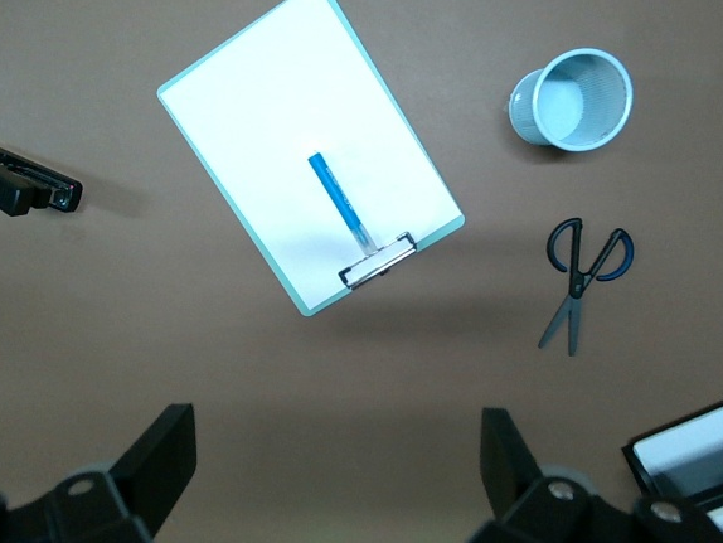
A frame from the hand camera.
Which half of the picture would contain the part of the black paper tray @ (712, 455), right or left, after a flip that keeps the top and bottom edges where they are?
left
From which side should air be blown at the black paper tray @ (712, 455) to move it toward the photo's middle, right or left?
right
